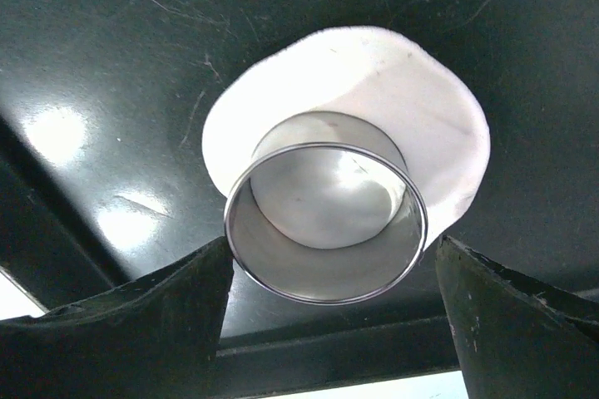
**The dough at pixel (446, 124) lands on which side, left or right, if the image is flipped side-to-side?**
left

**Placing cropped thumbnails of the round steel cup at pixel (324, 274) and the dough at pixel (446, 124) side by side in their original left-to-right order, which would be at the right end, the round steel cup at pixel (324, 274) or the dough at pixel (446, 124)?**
the dough

